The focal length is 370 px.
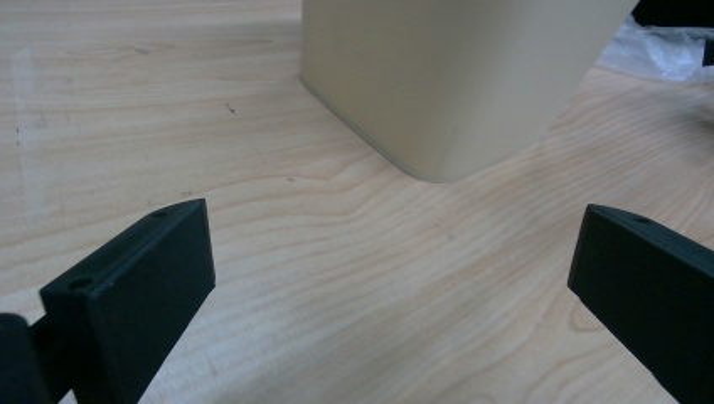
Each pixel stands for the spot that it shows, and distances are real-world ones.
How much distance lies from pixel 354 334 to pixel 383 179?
3.48 inches

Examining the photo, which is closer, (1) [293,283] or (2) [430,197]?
(1) [293,283]

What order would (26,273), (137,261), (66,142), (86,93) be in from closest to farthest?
(137,261) → (26,273) → (66,142) → (86,93)

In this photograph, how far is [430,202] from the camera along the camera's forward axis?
0.188 meters

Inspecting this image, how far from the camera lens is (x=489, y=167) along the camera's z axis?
221 mm

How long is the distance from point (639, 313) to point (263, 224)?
0.429 feet

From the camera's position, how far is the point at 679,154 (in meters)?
0.280

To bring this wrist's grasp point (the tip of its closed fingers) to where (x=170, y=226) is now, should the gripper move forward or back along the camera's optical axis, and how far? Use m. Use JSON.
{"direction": "back", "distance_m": 0.041}

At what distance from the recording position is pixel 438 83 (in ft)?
0.533

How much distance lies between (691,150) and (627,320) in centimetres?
30.4

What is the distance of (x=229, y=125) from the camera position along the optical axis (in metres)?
0.204

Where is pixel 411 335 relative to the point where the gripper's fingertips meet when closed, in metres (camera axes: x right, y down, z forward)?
(0.011, 0.042, 0.022)

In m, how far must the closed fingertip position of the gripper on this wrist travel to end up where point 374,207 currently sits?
0.065

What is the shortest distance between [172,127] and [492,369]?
0.620 ft

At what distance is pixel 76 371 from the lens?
0.056 meters

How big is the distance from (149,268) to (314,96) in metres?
0.194

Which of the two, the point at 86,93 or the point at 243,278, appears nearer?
the point at 243,278

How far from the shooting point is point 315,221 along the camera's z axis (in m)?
0.166

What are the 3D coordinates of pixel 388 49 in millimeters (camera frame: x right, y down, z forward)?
(15, -73, 175)

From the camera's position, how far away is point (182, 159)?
0.586 feet

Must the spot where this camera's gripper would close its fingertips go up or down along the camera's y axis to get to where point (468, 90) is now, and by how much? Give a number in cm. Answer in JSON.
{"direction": "up", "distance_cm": 5.7}

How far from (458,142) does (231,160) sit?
0.114 m

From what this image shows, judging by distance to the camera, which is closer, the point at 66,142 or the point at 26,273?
the point at 26,273

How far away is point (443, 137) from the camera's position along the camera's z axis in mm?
178

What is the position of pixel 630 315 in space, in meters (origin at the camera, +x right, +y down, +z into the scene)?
(0.056, 0.023, 0.075)

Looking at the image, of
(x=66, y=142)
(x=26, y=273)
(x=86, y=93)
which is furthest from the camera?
(x=86, y=93)

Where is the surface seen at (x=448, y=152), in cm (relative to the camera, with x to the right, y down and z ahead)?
(4.6, -2.5, 18.5)
